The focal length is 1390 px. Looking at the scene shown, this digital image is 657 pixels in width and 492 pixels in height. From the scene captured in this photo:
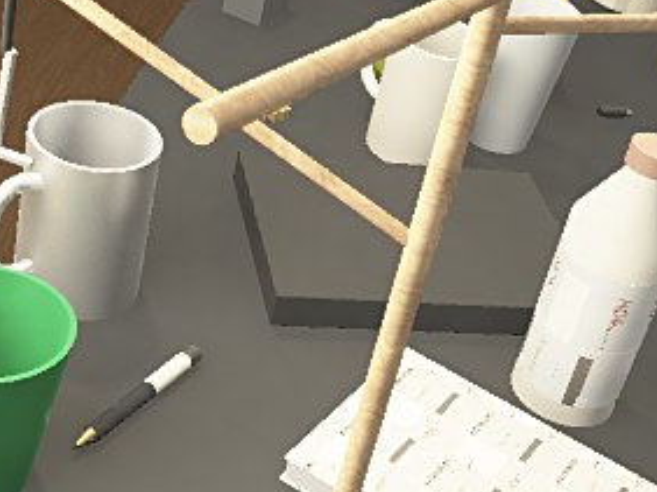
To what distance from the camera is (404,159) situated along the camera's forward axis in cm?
105.1

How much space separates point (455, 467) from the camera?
2.516ft

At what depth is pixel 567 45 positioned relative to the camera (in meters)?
1.054

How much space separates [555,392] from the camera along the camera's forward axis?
2.731 feet

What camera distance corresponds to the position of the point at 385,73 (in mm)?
1041

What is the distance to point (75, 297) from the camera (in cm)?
81.7

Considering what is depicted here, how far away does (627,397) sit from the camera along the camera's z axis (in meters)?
0.879

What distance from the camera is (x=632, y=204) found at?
772mm
